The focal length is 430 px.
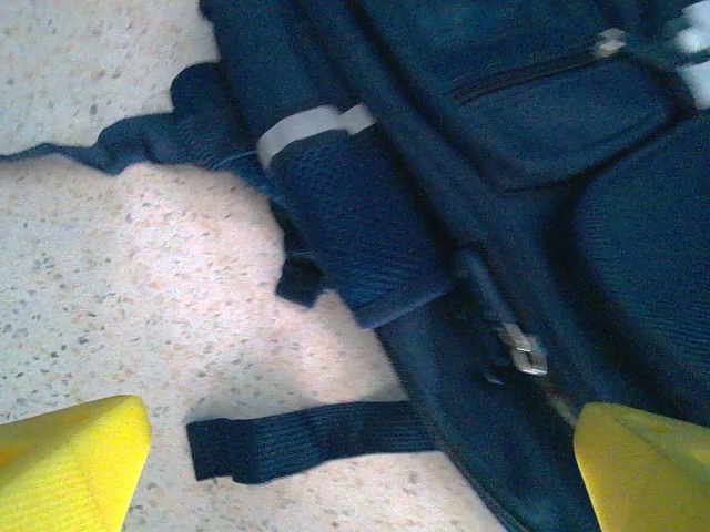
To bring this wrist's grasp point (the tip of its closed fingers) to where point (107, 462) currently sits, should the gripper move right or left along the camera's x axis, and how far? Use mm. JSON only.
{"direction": "left", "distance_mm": 47}

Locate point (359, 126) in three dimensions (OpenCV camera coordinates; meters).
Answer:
(0.002, -0.053, 0.166)

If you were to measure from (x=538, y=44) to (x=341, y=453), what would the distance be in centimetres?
20.3

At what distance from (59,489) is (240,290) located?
138 mm

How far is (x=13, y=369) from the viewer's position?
181 millimetres

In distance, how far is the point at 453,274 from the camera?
156 millimetres

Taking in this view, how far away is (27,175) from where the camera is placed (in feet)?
0.638

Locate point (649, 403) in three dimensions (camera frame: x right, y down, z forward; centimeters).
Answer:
(9.5, 4.5, 13.7)

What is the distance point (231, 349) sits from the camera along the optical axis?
0.198 m

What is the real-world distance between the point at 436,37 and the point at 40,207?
0.189 metres

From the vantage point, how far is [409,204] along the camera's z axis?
0.161 metres

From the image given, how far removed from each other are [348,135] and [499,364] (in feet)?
0.329

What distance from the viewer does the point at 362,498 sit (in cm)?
19.7

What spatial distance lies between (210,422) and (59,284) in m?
0.091

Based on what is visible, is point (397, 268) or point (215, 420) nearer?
point (397, 268)

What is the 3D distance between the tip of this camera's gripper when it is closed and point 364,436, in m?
0.116

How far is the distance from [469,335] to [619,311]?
49mm

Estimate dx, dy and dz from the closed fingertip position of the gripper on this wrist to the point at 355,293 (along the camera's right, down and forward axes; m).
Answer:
(-0.001, -0.024, 0.064)

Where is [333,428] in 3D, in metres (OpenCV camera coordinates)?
(-0.010, 0.075, 0.197)

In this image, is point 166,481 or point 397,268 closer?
point 397,268

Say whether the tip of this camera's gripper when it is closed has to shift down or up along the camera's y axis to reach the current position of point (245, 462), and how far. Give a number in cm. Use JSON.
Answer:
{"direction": "down", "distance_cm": 4.4}

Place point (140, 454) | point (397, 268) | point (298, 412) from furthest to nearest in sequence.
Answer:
1. point (298, 412)
2. point (397, 268)
3. point (140, 454)

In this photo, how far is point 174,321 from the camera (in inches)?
7.71

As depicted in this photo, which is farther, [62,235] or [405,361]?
[62,235]

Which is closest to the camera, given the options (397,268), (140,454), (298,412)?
(140,454)

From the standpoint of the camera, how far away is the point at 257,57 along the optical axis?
172 mm

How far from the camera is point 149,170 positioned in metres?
0.205
